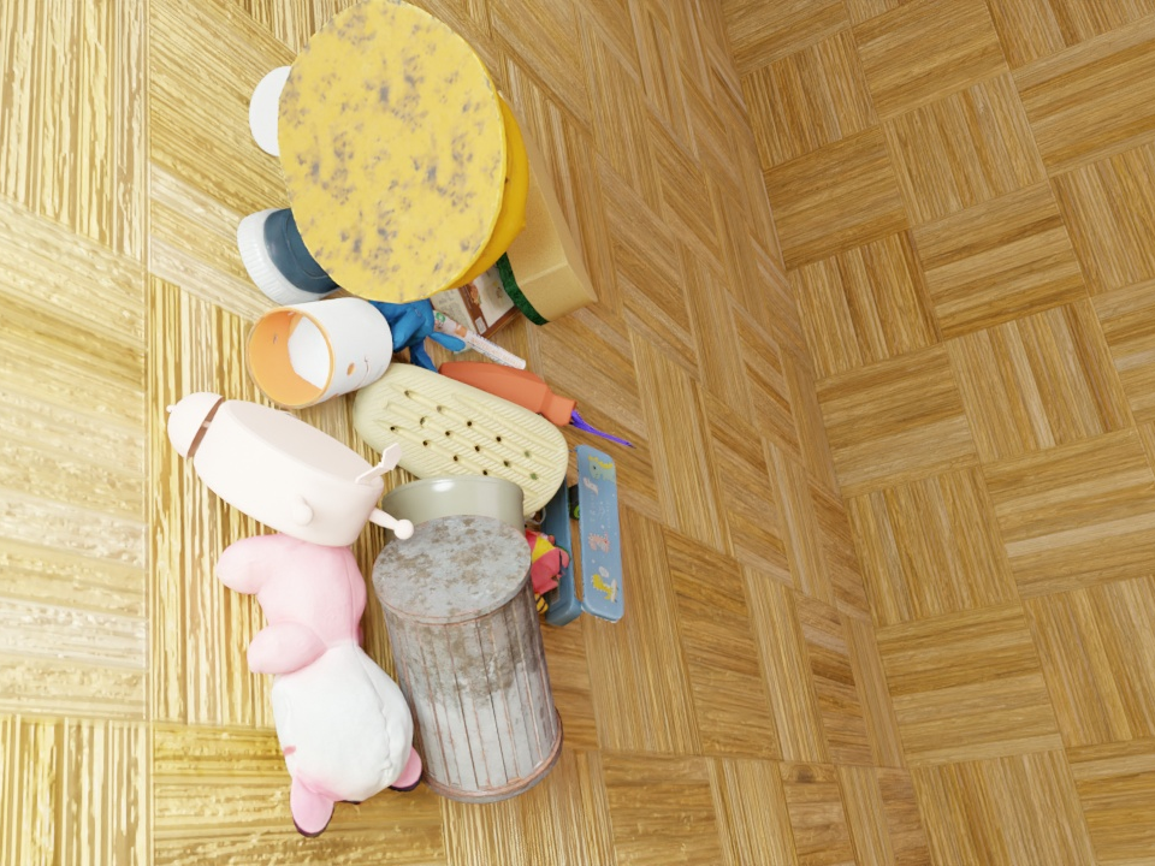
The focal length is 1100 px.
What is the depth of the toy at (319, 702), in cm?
80.8
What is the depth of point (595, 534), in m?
1.21
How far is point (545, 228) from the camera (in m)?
1.27
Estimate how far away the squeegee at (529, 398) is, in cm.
118.0
